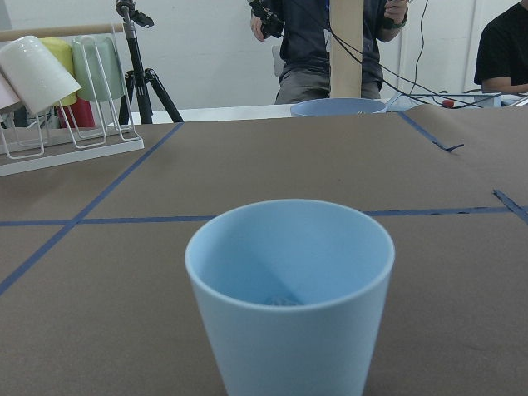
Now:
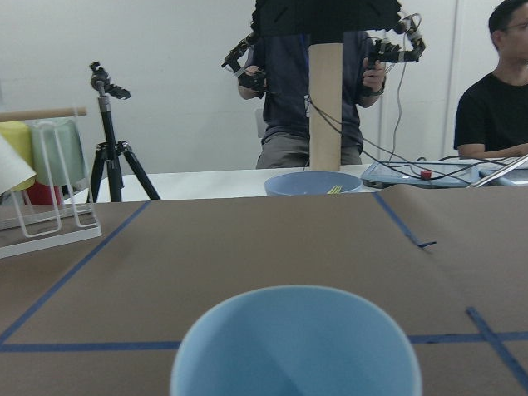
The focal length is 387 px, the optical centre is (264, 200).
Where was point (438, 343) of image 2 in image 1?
[467, 213]
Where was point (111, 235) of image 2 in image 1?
[153, 148]
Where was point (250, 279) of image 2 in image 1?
[291, 175]
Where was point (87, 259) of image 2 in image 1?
[137, 165]
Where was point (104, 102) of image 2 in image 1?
[130, 28]
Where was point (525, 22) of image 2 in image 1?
out of view
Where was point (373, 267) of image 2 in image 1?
[404, 165]
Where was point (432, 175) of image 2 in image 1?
[455, 104]
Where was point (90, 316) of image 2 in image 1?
[152, 202]
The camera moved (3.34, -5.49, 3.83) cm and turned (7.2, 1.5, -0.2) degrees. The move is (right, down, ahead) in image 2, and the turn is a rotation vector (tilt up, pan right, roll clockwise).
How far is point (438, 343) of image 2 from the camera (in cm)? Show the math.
Match in image 1: (467, 213)
Lens distortion: small
Corrected for the turn = (467, 213) rotated by (-7.2, -1.5, 0.2) degrees = (456, 262)
Shift in y = 262 - 343 = -81 px
Pixels from centre = 262 - 200 = 62 px
Depth = (focal length × move down - pixels from centre × move ahead) / shift = (387 × (-5.49) - 62 × 3.83) / (-81) = (-2124.63 - 237.46) / (-81) = -2362.09 / (-81) = 29.2 cm
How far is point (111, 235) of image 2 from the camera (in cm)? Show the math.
Match in image 1: (153, 148)
Lens distortion: small
Corrected for the turn = (153, 148) rotated by (-7.2, -1.5, 0.2) degrees = (143, 196)
Shift in y = 196 - 235 = -39 px
Pixels from centre = 196 - 200 = -4 px
Depth = (focal length × move down - pixels from centre × move ahead) / shift = (387 × (-5.49) - (-4) × 3.83) / (-39) = (-2124.63 - (-15.32)) / (-39) = -2109.31 / (-39) = 54.1 cm
